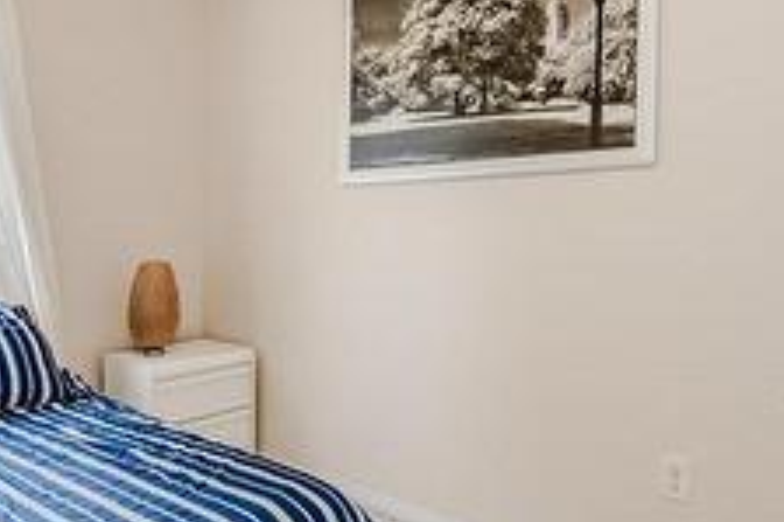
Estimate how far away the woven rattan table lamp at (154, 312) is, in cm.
308.2
